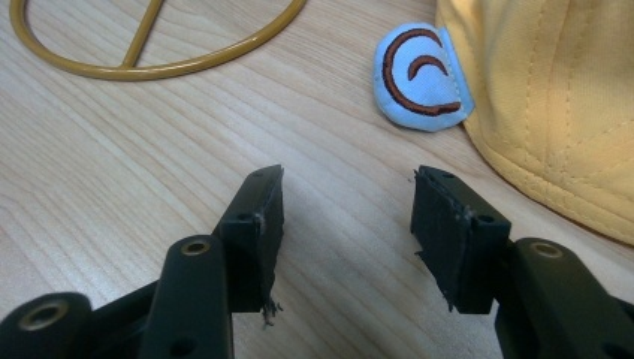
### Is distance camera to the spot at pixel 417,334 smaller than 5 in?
Yes

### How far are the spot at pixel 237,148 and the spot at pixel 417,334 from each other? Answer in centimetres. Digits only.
9.1

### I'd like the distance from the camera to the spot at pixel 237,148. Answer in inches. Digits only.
5.1

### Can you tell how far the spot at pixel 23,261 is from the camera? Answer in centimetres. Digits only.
10.8

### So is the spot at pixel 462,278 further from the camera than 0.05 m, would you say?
Yes

